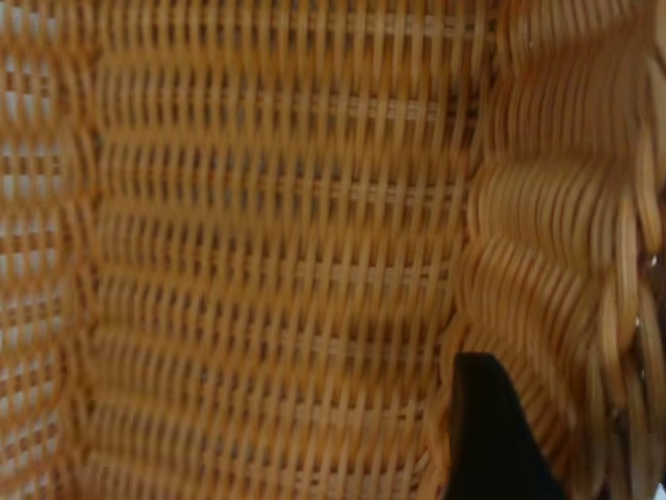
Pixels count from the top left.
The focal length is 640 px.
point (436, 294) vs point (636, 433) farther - Point (436, 294)
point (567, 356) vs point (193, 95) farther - Point (193, 95)
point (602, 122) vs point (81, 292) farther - Point (81, 292)
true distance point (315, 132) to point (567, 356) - 10cm
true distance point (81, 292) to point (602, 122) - 16cm
